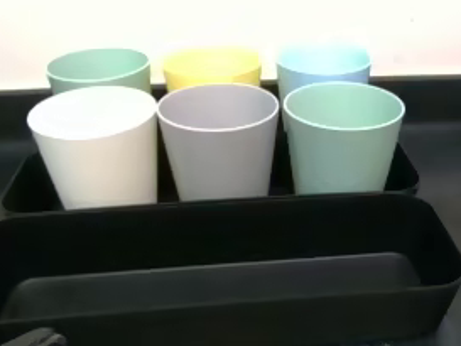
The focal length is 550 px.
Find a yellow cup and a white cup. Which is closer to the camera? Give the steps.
Yellow cup: at (198, 66), depth ≈ 40.4 cm
White cup: at (93, 122), depth ≈ 32.8 cm
Comparison: 32.8 < 40.4
Closer to the camera: white cup
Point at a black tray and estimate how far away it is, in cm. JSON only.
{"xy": [195, 279], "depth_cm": 32.5}
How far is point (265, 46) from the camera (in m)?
0.461
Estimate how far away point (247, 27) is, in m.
0.452
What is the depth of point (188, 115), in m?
0.350
